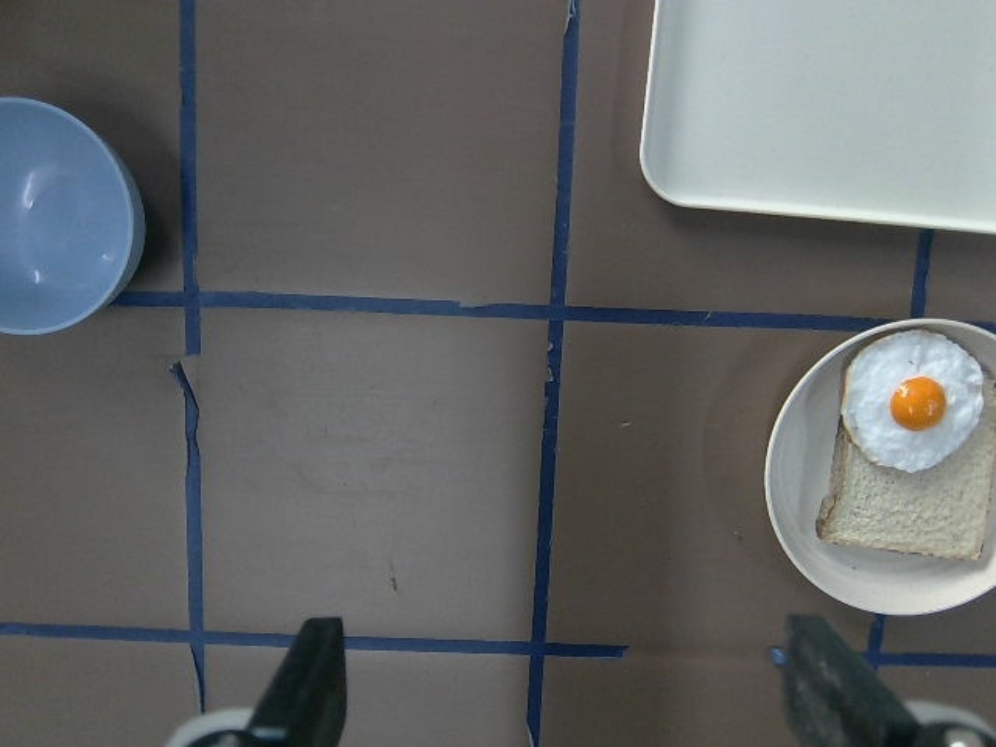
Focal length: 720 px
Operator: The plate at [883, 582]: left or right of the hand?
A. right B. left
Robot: A
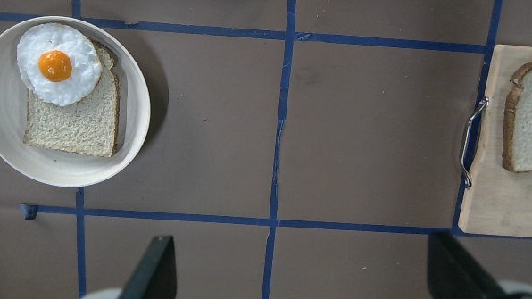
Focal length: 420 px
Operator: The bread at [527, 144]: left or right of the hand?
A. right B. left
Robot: A
